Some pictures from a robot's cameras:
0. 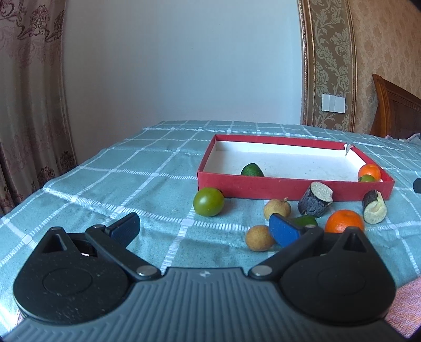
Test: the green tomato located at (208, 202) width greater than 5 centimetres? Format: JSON {"answer": false}
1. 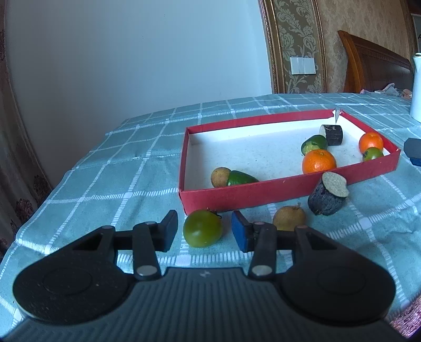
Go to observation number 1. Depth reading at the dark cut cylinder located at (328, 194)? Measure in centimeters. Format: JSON {"answer_cm": 15.3}
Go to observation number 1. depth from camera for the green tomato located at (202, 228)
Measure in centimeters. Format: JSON {"answer_cm": 15.4}
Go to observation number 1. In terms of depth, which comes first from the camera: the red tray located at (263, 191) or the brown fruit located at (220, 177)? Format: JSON {"answer": "red tray"}
